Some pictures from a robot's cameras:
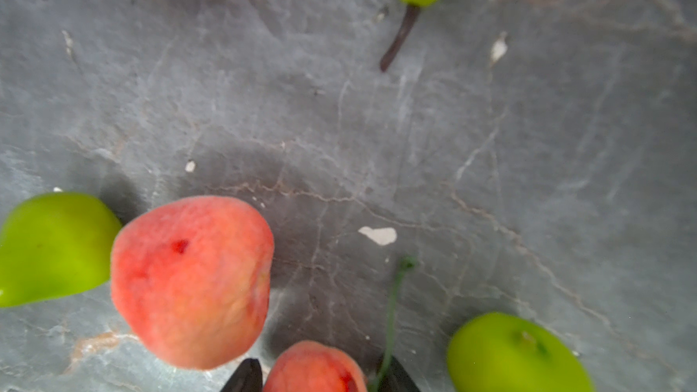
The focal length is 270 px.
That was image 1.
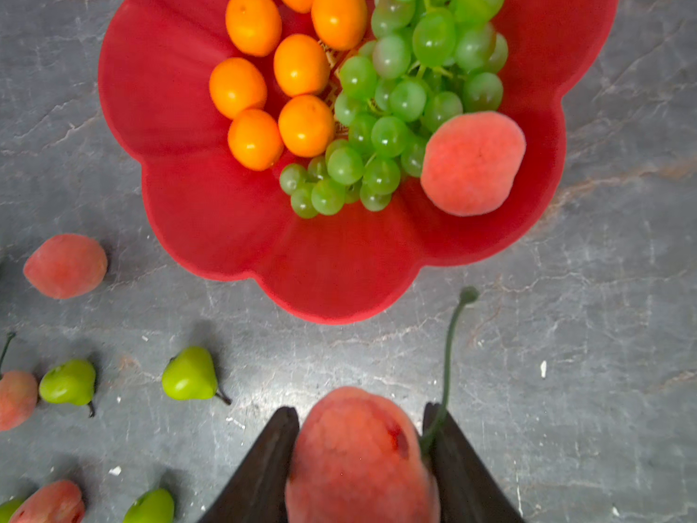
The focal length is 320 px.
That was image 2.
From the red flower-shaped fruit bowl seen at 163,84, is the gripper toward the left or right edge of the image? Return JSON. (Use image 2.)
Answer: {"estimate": "right"}
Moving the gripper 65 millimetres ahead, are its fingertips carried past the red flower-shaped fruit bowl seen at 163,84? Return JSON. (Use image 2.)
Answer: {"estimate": false}
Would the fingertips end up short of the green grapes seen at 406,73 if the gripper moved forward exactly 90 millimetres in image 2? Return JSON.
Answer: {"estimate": true}
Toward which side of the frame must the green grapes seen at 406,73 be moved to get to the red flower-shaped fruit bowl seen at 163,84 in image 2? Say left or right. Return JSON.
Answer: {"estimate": "left"}
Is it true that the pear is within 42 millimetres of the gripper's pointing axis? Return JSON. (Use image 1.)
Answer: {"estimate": false}
